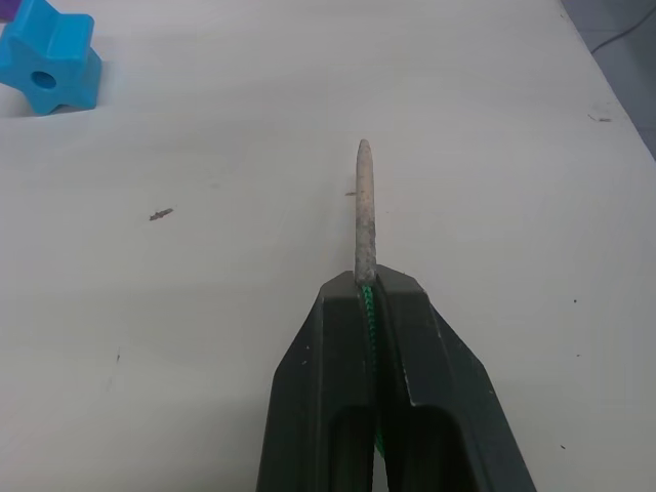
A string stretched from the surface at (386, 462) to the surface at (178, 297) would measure 0.07 metres.
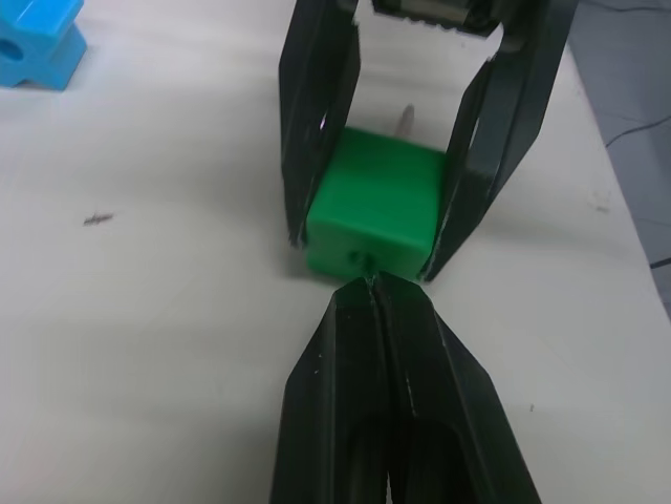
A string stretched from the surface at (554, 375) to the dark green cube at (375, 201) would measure 0.06 metres.
